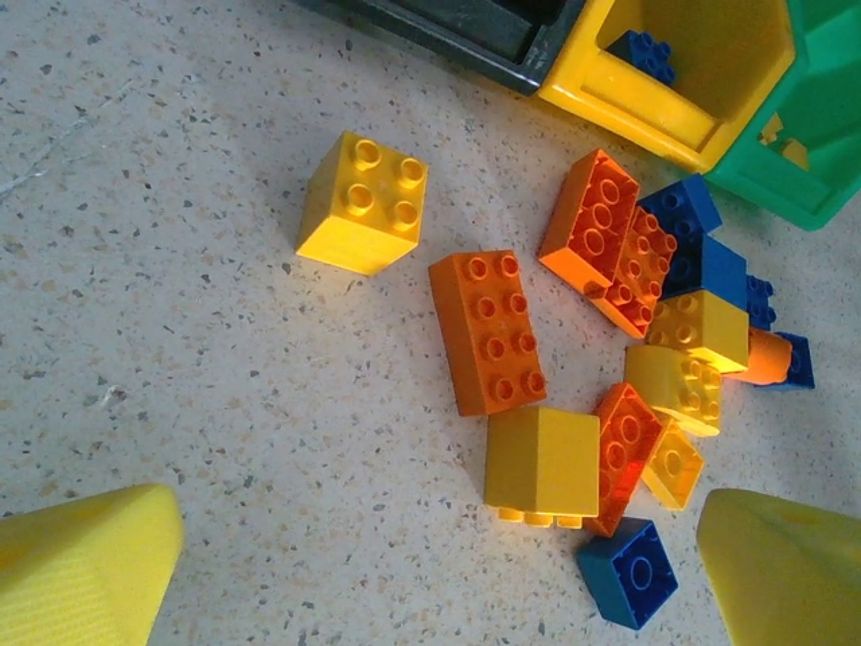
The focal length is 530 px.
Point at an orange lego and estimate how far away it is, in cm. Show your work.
Pixel: (491, 349)
Endpoints: (469, 253), (505, 409)
Apparent size = sqrt((505 - 469)^2 + (409 - 253)^2) = 160 px
True size ≈ 6.2 cm
Depth = focal length * true size / apparent size = 530 * 6.2 / 160 = 20.5 cm
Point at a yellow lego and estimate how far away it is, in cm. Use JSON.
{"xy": [366, 189], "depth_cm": 16.3}
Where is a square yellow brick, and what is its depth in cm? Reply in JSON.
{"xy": [697, 323], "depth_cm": 25.8}
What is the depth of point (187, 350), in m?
0.17
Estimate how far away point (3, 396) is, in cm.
14.2
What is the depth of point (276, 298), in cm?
18.5
